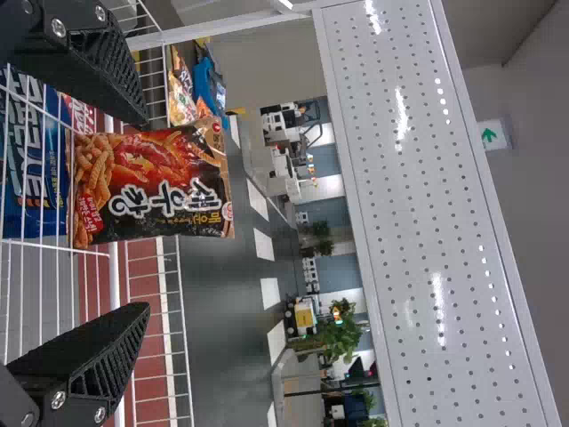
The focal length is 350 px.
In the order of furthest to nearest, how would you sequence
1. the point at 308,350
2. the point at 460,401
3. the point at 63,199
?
the point at 308,350
the point at 63,199
the point at 460,401

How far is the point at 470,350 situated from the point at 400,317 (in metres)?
0.08

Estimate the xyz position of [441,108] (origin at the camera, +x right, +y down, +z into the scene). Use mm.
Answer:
(208, -141, 475)

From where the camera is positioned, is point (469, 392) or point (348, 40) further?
point (348, 40)

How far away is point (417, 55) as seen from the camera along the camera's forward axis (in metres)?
0.50

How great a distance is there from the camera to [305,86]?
233.8 cm

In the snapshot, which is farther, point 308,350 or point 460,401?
point 308,350

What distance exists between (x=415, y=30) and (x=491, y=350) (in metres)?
0.44

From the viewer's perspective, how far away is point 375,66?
0.50 meters

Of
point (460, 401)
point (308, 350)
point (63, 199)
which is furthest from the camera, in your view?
point (308, 350)

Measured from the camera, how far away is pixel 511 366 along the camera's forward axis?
1.282 ft

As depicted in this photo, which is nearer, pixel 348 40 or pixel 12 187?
pixel 12 187

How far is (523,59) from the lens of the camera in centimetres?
228.3

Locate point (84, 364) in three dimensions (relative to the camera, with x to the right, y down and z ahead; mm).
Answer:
(-63, 47, 107)

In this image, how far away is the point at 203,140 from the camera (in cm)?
47.4

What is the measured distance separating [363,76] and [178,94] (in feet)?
3.19

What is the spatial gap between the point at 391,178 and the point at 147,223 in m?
0.32

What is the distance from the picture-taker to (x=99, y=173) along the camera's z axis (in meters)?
0.43

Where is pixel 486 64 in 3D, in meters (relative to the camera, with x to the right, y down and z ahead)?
(1.425, -1.059, 2.495)

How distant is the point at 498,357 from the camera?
38.9 centimetres

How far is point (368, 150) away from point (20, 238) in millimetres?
458

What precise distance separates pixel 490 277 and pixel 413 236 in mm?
98

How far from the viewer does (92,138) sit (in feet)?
1.48
